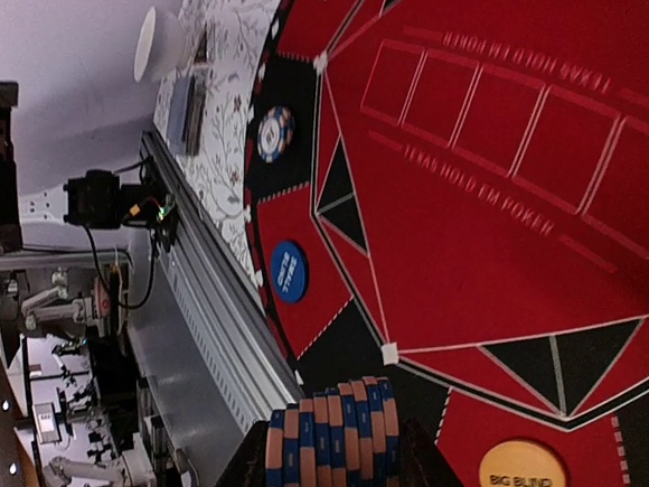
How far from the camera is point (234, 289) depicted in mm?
387

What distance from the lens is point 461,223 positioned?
0.592ft

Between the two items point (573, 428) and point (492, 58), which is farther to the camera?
point (492, 58)

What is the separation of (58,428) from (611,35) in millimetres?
4092

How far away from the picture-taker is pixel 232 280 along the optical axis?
39.0cm

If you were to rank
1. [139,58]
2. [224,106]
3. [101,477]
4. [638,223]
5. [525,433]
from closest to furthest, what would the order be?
[638,223] → [525,433] → [224,106] → [139,58] → [101,477]

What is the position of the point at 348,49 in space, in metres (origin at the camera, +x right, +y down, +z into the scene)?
(0.016, -0.131, 0.236)

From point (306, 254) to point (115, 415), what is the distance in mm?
3470

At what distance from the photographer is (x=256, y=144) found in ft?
1.085

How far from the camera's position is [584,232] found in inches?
5.23

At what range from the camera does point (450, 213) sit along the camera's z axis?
18.5 centimetres

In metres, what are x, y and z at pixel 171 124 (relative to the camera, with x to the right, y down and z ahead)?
(-0.200, -0.154, 0.455)

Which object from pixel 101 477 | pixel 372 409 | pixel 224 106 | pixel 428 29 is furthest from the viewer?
pixel 101 477

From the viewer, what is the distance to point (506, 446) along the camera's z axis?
0.157m

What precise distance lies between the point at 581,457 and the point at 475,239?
11.9cm

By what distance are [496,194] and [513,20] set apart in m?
0.087

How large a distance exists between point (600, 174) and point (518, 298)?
0.218 ft

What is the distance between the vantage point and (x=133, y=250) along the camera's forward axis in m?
0.772

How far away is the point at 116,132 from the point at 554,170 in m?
0.770

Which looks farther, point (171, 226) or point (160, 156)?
point (160, 156)

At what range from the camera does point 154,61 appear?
45.8cm

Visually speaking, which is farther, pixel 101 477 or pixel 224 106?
pixel 101 477

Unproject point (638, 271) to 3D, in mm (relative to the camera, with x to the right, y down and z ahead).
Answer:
(123, 11, 114)
